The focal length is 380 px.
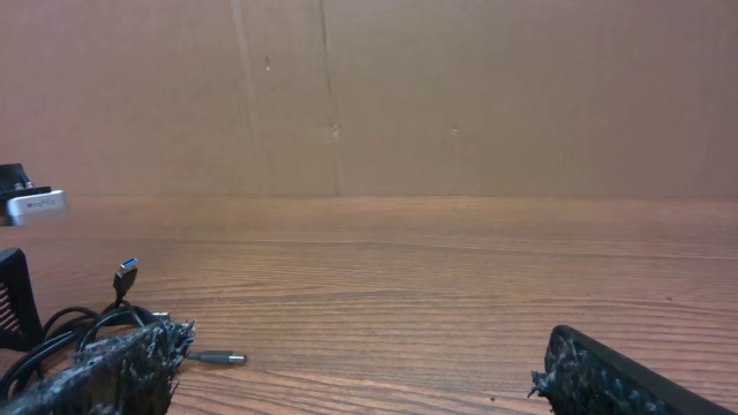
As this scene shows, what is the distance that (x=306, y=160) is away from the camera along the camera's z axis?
2.113 ft

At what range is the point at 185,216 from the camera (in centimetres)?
63.3

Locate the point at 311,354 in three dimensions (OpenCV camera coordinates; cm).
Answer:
(-4.8, 13.3, 33.4)

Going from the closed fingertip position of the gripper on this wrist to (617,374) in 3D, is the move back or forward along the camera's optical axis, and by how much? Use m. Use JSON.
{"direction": "back", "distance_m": 0.025}

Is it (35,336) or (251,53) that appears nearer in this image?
(35,336)

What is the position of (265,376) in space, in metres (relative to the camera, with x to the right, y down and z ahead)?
(-0.085, 0.145, 0.315)

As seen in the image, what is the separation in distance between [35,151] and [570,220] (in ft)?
3.22

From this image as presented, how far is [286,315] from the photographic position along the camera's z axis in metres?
0.38

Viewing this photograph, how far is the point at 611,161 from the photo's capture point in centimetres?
55.5

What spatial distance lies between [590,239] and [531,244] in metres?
0.08

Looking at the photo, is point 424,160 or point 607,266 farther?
point 424,160

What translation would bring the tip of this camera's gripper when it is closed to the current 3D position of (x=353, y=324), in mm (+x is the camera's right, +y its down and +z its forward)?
(-12, 81, 270)

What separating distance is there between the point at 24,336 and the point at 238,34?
0.48 meters

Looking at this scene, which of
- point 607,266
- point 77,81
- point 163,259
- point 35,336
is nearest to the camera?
point 35,336

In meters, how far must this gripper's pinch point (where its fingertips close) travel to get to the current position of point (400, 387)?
0.23

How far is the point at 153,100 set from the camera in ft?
2.14

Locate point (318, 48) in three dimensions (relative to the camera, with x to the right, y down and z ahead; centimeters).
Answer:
(-7.1, -23.8, 56.7)

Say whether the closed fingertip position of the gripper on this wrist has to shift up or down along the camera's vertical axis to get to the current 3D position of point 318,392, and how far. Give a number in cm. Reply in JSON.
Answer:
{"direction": "down", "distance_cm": 11.4}

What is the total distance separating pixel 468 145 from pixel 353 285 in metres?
0.30

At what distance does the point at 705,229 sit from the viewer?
471 millimetres

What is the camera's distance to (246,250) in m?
0.51

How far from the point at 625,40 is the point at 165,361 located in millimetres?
618

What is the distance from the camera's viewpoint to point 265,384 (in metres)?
0.31

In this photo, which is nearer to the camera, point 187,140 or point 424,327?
point 424,327

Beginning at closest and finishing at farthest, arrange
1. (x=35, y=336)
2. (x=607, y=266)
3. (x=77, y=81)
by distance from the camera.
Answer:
(x=35, y=336), (x=607, y=266), (x=77, y=81)

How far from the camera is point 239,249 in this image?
0.52 m

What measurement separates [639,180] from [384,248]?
405 mm
